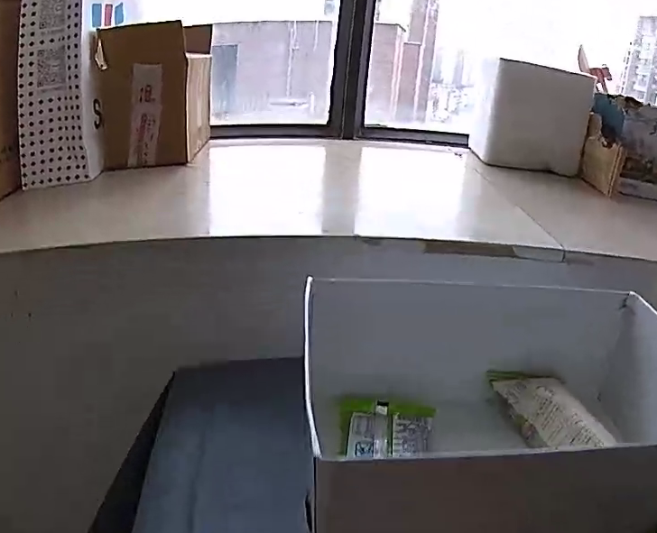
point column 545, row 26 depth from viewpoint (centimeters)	96.2
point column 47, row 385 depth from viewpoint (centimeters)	53.3
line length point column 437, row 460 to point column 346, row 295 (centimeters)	20.6
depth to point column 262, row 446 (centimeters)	42.3
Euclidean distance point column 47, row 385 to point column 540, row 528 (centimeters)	50.0
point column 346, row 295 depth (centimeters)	43.7
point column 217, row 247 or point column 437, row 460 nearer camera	point column 437, row 460
